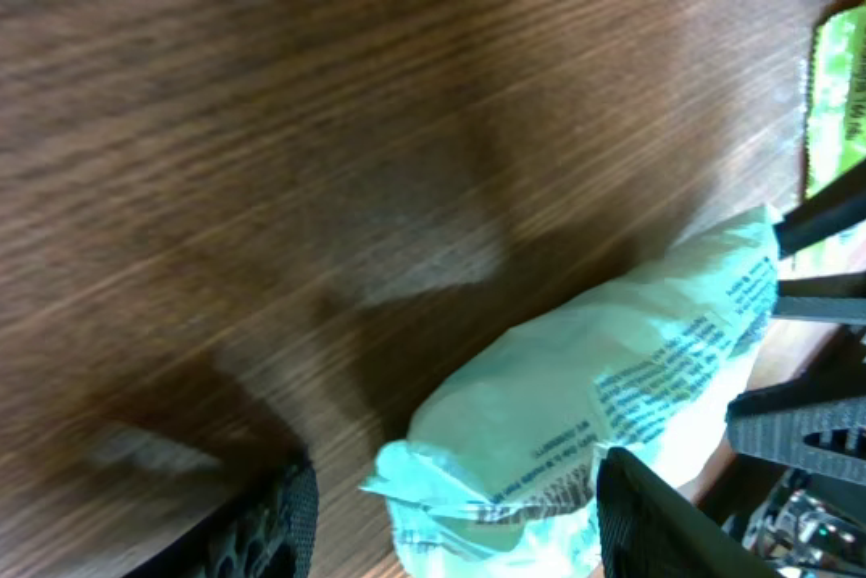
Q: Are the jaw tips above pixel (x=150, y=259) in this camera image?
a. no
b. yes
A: a
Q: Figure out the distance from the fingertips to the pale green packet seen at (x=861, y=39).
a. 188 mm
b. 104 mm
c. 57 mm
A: a
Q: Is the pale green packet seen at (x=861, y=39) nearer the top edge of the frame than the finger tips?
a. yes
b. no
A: a
